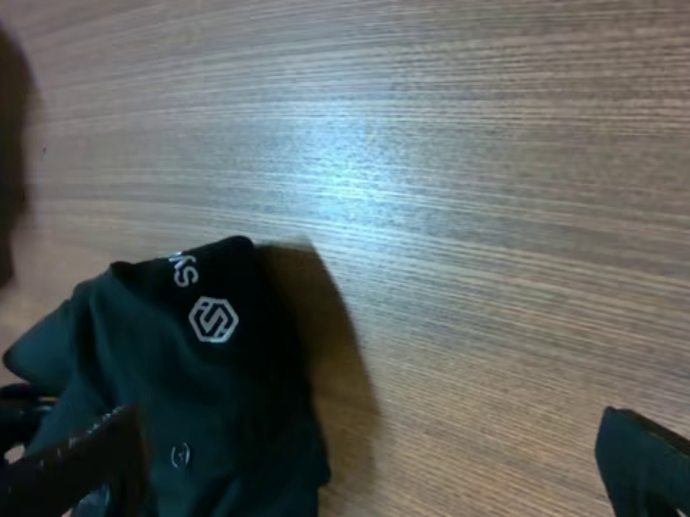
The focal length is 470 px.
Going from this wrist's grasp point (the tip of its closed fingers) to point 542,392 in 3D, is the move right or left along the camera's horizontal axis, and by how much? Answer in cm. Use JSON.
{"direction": "right", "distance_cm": 8.0}

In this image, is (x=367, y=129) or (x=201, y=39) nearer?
(x=367, y=129)

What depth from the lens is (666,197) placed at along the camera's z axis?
0.553ft

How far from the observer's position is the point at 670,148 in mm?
167

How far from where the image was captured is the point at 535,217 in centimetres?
19.7

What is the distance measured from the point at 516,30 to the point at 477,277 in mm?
110

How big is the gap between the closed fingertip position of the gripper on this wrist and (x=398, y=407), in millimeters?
155

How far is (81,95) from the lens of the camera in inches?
15.42

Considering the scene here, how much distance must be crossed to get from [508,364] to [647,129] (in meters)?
0.114

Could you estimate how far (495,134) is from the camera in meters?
0.204

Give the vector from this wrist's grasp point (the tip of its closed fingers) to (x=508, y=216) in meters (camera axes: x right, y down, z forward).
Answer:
(0.066, -0.054, 0.109)

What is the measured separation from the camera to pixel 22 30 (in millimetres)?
437

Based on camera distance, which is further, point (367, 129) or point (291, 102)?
point (291, 102)

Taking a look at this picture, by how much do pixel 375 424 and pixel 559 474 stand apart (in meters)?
0.095

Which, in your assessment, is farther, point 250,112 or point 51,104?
point 51,104

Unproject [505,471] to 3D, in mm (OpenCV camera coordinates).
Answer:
(75, 100, 212)

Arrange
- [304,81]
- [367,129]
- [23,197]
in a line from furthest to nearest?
[23,197] → [304,81] → [367,129]

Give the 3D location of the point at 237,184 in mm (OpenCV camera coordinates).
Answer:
(-66, -46, 298)

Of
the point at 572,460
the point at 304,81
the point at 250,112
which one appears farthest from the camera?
the point at 250,112

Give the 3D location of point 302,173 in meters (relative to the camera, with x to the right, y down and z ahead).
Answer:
(-0.023, -0.049, 0.268)

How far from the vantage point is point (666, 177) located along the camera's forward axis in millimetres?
168

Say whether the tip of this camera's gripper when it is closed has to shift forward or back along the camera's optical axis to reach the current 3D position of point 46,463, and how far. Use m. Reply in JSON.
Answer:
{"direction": "back", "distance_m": 0.025}

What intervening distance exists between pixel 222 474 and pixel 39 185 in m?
0.349

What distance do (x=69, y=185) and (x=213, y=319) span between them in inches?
10.02

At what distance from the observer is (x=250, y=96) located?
286 millimetres

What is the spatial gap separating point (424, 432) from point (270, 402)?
0.264 ft

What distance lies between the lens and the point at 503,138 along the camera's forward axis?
202mm
